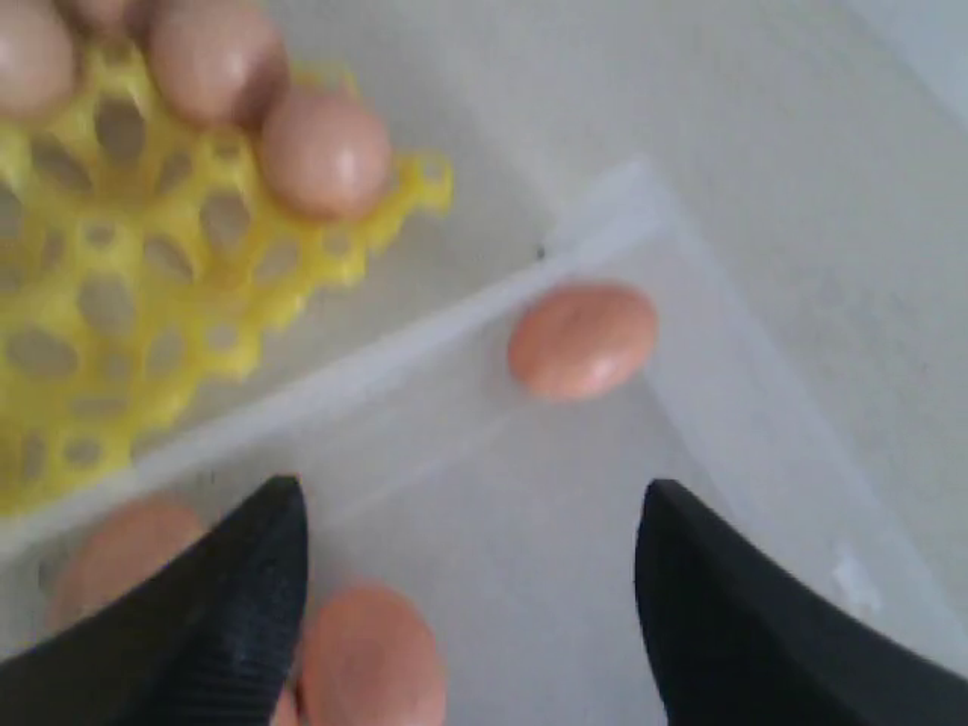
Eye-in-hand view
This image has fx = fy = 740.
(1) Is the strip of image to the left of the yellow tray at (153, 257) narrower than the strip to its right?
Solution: yes
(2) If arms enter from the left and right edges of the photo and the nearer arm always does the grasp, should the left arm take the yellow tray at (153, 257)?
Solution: yes
